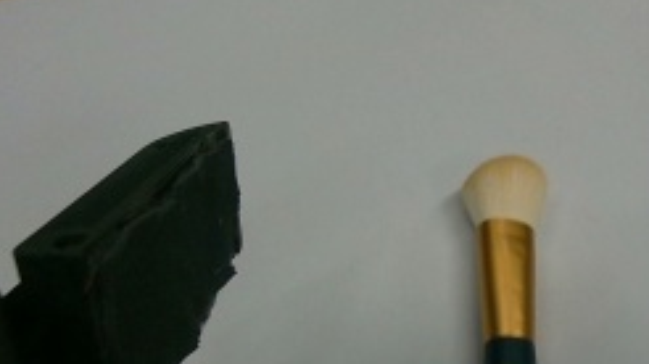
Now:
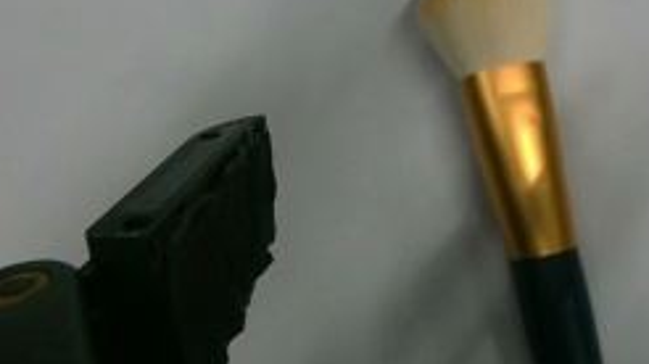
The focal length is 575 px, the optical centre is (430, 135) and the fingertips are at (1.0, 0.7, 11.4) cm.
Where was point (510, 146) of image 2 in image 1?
[501, 264]
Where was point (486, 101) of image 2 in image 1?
[492, 235]
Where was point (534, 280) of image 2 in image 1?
[497, 356]
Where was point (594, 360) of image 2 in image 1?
out of view
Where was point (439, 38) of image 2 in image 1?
[471, 198]
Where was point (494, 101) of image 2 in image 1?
[496, 236]
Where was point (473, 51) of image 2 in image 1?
[490, 205]
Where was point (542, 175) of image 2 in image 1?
[518, 287]
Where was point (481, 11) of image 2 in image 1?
[500, 184]
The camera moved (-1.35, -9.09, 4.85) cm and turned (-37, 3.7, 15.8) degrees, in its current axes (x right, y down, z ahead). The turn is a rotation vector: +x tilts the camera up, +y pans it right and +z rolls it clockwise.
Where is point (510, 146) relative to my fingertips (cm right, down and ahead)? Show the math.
Same point in image 1: (501, 264)
Lens distortion: small
With the camera's turn undone = (501, 264) rotated by (37, -3.7, -15.8) degrees = (446, -142)
Shift in y = -142 − 146 = -288 px
Pixels from centre = -142 − 135 = -277 px
Depth = (focal length × move down − pixels from centre × move ahead) ÷ shift = (575 × (-9.09) − (-277) × 4.85) ÷ (-288) = (-5226.75 − (-1343.45)) ÷ (-288) = -3883.3 ÷ (-288) = 13.5 cm
Right of the camera = (x − centre x) × depth ÷ focal length = (510 − 430) × 13.5 ÷ 575 = 1.9 cm
Down from the camera = (y − centre y) × depth ÷ focal length = (146 − 135) × 13.5 ÷ 575 = 0.3 cm
From the fingertips = (right, down, depth) − fingertips = (1.9, 0.3, 13.5) − (1.0, 0.7, 11.4) = (0.9, -0.4, 2.1) cm
Between the fingers? no
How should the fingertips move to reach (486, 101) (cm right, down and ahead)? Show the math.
Same point in image 1: (492, 235)
Lens distortion: small
With the camera's turn undone = (492, 235) rotated by (37, -3.7, -15.8) degrees = (430, -173)
Shift in y = -173 − 101 = -274 px
Pixels from centre = -173 − 135 = -308 px
Depth = (focal length × move down − pixels from centre × move ahead) ÷ shift = (575 × (-9.09) − (-308) × 4.85) ÷ (-274) = (-5226.75 − (-1493.8)) ÷ (-274) = -3732.95 ÷ (-274) = 13.6 cm
Right of the camera = (x − centre x) × depth ÷ focal length = (486 − 430) × 13.6 ÷ 575 = 1.3 cm
Down from the camera = (y − centre y) × depth ÷ focal length = (101 − 135) × 13.6 ÷ 575 = -0.8 cm
From the fingertips = (right, down, depth) − fingertips = (1.3, -0.8, 13.6) − (1.0, 0.7, 11.4) = (0.3, -1.5, 2.2) cm
Between the fingers? no
